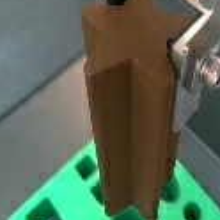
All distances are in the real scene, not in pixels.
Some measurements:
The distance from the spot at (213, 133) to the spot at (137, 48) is 39.6 cm.
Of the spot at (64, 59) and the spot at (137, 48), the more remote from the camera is the spot at (64, 59).
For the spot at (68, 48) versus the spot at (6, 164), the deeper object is the spot at (68, 48).
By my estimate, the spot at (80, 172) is 44.7 cm from the camera.
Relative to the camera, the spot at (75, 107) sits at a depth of 54.8 cm.
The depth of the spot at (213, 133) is 47.5 cm.
